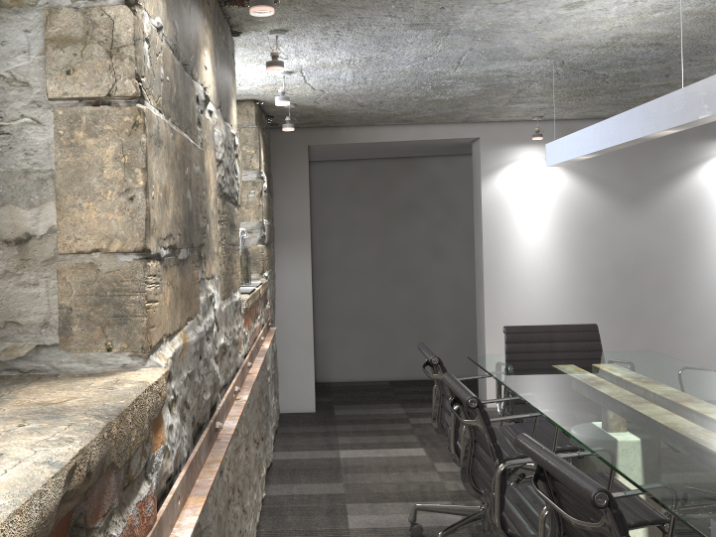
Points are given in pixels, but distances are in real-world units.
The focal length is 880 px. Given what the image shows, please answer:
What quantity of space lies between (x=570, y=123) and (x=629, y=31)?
2.93 m

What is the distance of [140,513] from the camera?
1.33m

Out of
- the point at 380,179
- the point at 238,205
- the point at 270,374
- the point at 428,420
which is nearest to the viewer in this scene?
the point at 238,205

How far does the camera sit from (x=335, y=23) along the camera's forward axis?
3435 mm

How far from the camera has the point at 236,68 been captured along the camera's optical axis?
14.0 ft

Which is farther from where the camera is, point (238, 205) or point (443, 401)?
point (443, 401)

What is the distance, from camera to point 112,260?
157cm

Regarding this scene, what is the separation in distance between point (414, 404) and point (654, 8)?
13.4 feet

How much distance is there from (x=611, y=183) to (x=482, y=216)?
1.00 m

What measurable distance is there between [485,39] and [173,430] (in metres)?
2.65

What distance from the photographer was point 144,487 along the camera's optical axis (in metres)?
1.40

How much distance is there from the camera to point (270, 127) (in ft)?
21.4

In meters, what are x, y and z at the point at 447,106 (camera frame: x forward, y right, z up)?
(5.80, 0.58, 1.06)

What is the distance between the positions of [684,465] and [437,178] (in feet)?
19.3

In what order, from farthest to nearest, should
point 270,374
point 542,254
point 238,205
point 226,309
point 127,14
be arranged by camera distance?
point 542,254
point 270,374
point 238,205
point 226,309
point 127,14

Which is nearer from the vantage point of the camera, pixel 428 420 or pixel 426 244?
pixel 428 420

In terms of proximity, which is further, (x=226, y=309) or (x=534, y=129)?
(x=534, y=129)

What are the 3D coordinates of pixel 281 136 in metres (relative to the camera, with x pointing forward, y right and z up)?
(6.58, -0.57, 0.99)

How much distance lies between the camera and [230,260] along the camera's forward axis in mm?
3147

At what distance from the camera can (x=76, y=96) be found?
5.02ft

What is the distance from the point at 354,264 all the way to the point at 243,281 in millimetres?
3477

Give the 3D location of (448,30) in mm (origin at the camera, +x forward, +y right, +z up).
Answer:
(3648, 372, 985)

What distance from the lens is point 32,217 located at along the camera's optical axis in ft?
5.07
